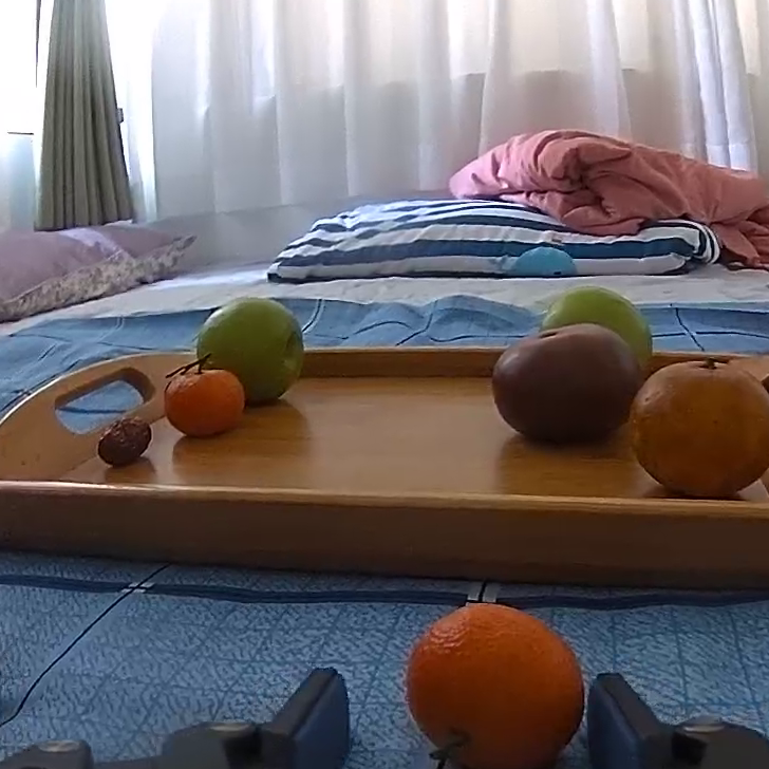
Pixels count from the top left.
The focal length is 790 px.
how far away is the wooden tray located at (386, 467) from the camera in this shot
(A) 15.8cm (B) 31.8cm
(B) 31.8cm
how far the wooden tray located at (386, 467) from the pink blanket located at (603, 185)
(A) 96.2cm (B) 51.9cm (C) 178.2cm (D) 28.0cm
(A) 96.2cm
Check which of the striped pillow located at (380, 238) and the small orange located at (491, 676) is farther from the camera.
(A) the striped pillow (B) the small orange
(A) the striped pillow
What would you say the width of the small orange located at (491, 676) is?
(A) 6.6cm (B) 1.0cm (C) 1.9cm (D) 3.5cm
(D) 3.5cm
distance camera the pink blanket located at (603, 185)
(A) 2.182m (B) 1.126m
(B) 1.126m
